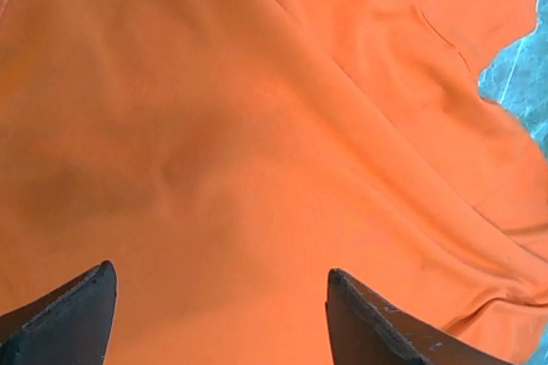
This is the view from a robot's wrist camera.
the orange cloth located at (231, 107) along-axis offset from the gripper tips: 10 cm
